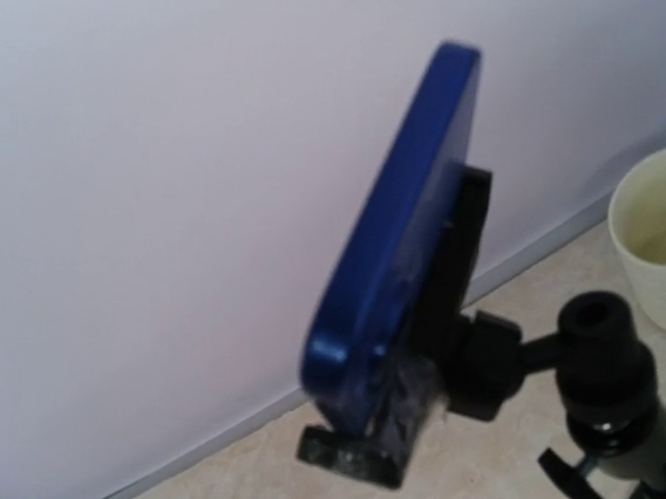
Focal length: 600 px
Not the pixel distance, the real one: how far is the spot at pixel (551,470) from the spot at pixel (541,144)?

around 33 cm

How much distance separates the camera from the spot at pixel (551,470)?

around 17 cm

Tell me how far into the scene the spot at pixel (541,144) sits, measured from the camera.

around 44 cm

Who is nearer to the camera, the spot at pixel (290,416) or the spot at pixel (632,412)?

the spot at pixel (632,412)

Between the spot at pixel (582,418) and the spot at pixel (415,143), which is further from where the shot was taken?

the spot at pixel (582,418)

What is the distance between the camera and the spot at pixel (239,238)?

around 47 cm

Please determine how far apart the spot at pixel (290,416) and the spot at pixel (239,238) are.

around 20 cm

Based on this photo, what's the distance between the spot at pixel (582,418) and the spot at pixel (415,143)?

around 10 cm

